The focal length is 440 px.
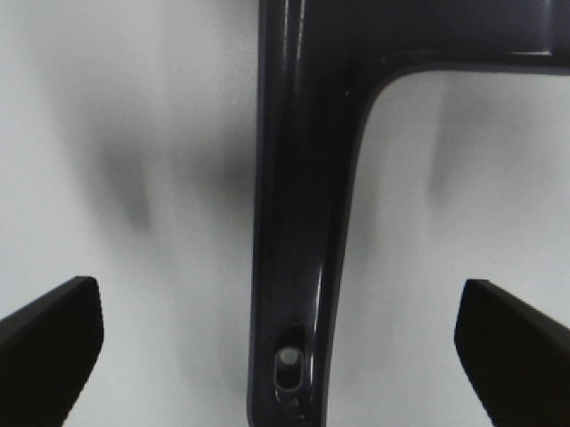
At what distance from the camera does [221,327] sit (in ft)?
0.581

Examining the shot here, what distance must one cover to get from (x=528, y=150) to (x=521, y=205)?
0.78 inches

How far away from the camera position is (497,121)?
0.474 ft

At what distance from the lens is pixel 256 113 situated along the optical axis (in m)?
0.145

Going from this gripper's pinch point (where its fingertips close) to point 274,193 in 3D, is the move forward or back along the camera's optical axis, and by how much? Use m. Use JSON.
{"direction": "forward", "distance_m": 0.029}

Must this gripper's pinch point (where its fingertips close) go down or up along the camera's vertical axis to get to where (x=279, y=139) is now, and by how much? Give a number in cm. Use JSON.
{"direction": "up", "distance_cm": 5.0}

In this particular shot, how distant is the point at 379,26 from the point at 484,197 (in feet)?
0.229

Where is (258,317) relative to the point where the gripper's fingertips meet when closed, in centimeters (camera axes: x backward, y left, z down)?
(-4.6, 0.9, 1.5)

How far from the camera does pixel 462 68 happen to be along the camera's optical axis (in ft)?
0.451

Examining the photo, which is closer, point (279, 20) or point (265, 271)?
point (279, 20)

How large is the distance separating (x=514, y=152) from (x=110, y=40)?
0.136 m

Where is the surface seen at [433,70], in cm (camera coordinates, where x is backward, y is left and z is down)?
(-13.8, -4.7, -3.8)

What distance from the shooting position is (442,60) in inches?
5.34

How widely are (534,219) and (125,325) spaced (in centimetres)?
16.0

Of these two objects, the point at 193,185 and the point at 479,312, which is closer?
the point at 479,312

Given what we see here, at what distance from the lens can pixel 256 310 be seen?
16.6 centimetres

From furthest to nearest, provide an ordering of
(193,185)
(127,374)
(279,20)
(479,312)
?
(127,374), (193,185), (279,20), (479,312)

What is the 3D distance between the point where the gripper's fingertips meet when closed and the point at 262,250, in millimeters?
39

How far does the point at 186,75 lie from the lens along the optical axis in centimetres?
14.1

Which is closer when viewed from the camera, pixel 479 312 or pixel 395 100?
pixel 479 312

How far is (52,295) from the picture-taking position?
0.102 metres

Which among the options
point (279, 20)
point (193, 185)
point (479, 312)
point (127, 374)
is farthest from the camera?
point (127, 374)

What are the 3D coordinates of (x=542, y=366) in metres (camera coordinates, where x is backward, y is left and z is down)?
(-0.088, -0.051, 0.034)

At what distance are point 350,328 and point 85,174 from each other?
11.5 cm

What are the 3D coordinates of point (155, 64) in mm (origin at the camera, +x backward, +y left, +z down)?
(-140, 40, -41)

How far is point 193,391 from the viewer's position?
189 millimetres

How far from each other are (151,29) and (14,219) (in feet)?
0.281
